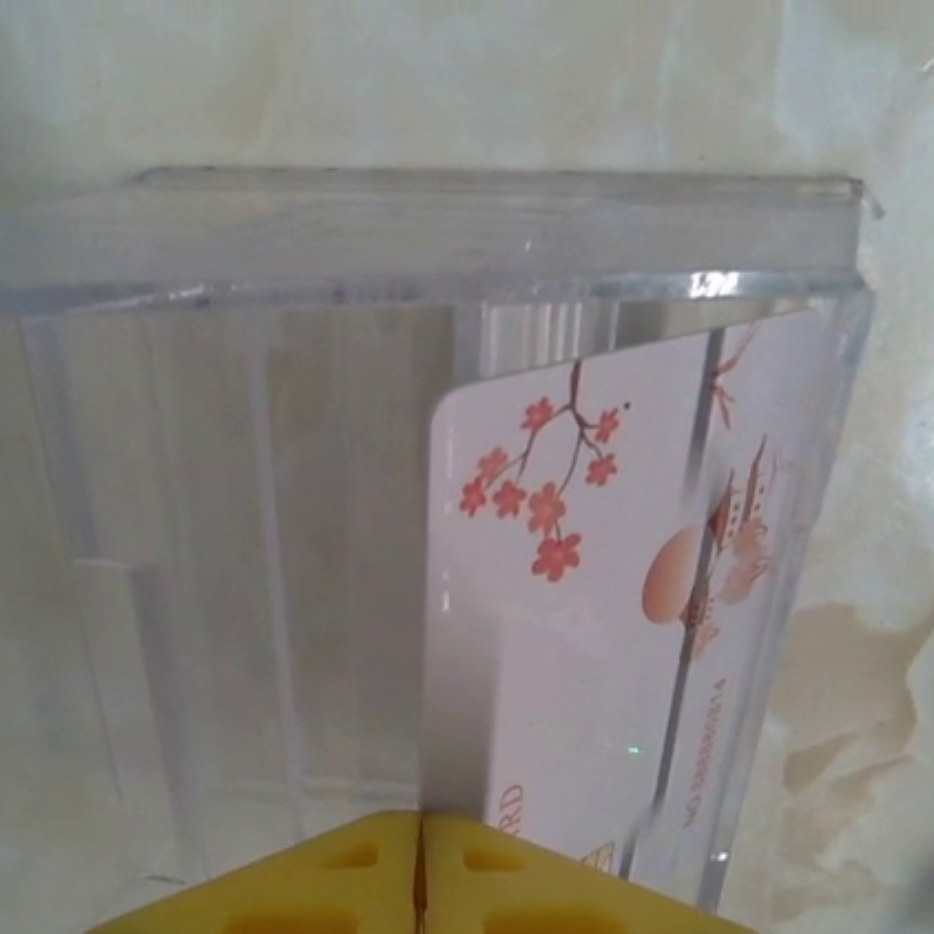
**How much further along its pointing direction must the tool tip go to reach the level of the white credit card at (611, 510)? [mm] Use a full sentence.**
Counting only the direction the gripper points, the white credit card at (611, 510) is ahead of the jaw tips by 6 mm.

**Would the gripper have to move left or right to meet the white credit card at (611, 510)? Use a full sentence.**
Relative to my fingers, the white credit card at (611, 510) is on my right.

